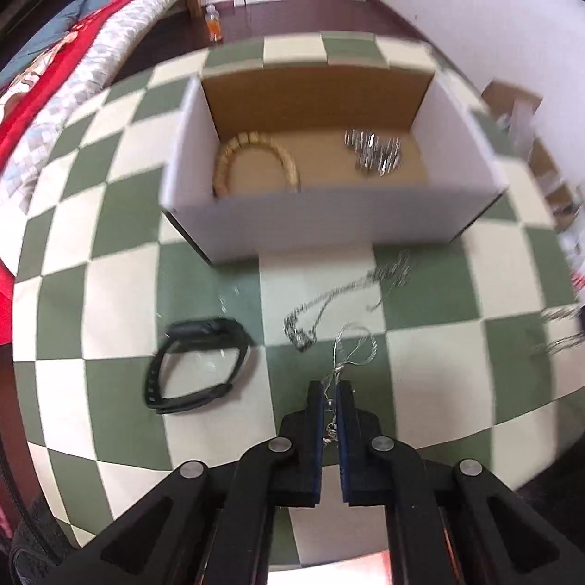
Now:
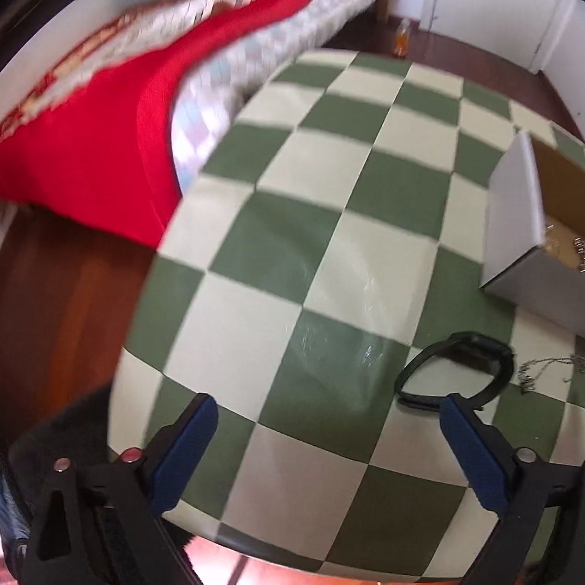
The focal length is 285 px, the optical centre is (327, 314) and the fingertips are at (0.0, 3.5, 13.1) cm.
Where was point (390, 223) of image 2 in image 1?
[122, 248]
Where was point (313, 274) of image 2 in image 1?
[82, 327]
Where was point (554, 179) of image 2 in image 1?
[269, 95]
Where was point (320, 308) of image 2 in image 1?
[92, 354]
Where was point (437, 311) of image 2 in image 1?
[166, 310]
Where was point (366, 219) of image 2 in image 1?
[104, 257]
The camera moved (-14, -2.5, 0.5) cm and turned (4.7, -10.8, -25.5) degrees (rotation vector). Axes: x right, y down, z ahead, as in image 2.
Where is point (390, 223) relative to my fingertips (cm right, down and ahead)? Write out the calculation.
In image 1: (122, 248)
Lens distortion: too large to triangulate
Depth by eye: about 20.2 cm
Right of the camera: about 4.7 cm
Down from the camera: about -6.8 cm
From the fingertips = (right, down, depth) - fingertips = (4.7, -6.8, 20.2) - (0.0, 3.5, 13.1) = (4.7, -10.3, 7.1) cm
Between the fingers? no
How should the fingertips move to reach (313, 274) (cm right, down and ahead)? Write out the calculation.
In image 1: (82, 327)
Lens distortion: too large to triangulate
Depth by eye: about 19.2 cm
Right of the camera = (x - centre x) * depth / focal length = (313 - 327) * 19.2 / 285 = -0.9 cm
Down from the camera = (y - centre y) * depth / focal length = (274 - 314) * 19.2 / 285 = -2.7 cm
From the fingertips = (right, down, depth) - fingertips = (-0.9, -2.7, 19.2) - (0.0, 3.5, 13.1) = (-0.9, -6.2, 6.1) cm
Between the fingers? no
